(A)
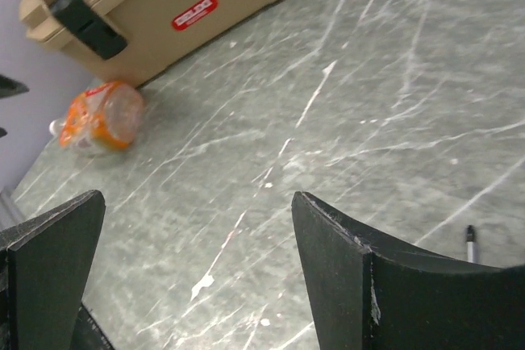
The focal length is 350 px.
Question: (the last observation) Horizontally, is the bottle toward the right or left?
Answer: Left

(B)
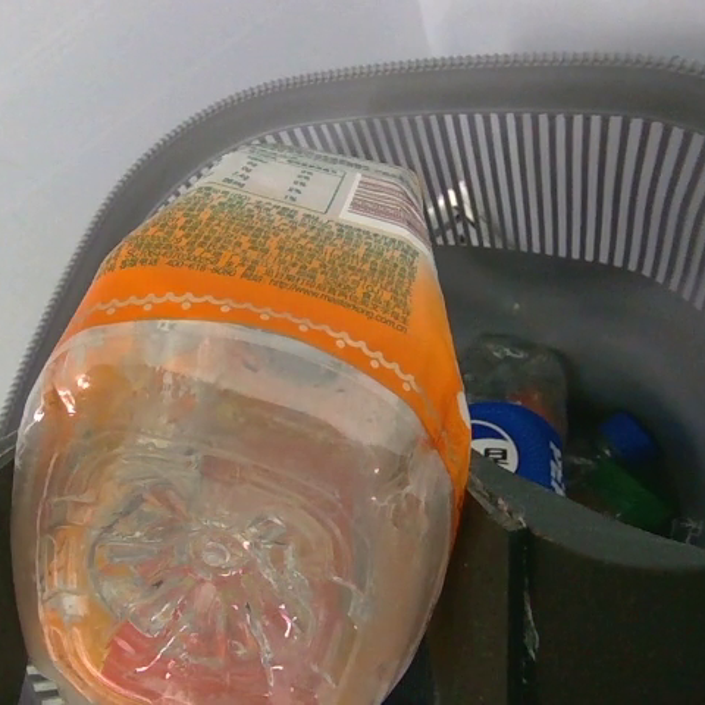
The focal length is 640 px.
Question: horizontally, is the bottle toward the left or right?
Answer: Left

